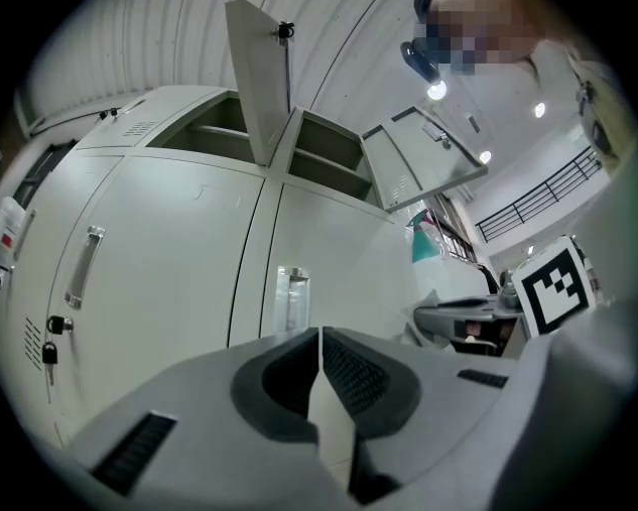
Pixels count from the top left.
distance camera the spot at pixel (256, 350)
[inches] It's about 2.8 in away.
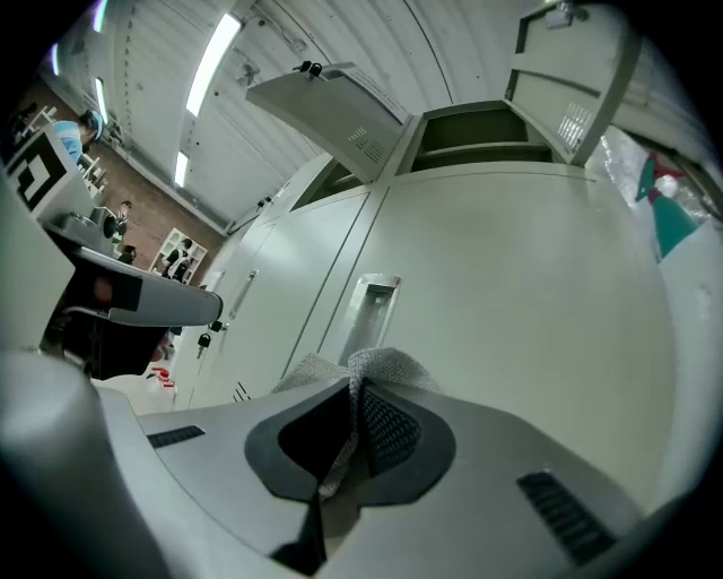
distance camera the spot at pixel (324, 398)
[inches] It's about 3.1 in away.
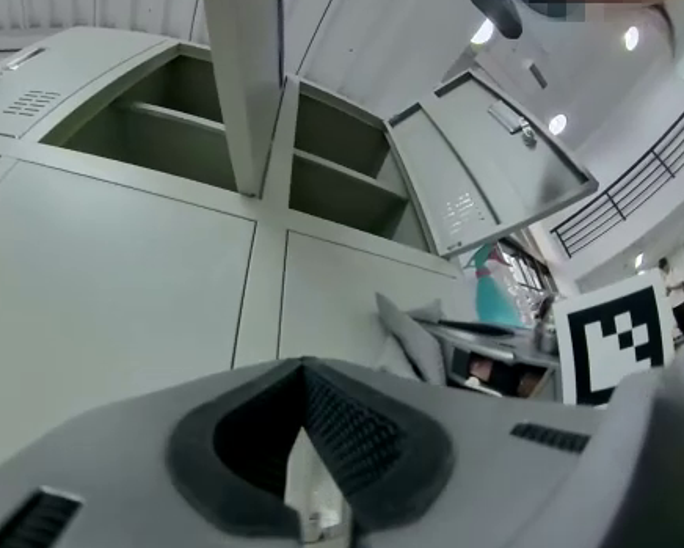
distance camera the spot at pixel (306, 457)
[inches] It's about 5.7 in away.
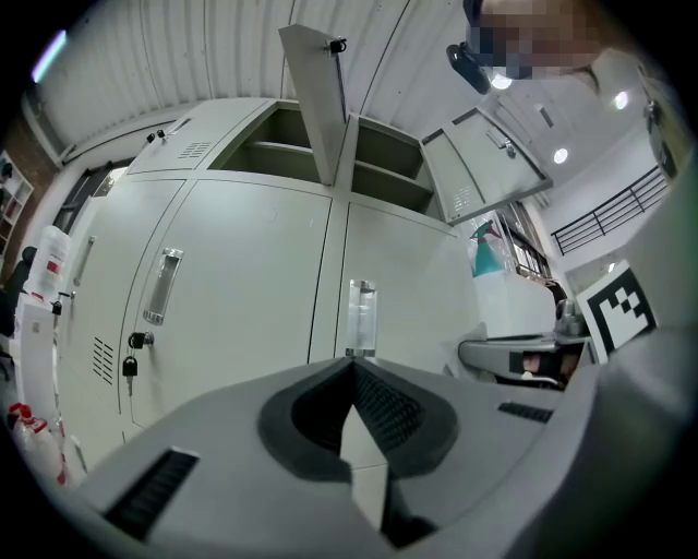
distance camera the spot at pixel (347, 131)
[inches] It's about 14.6 in away.
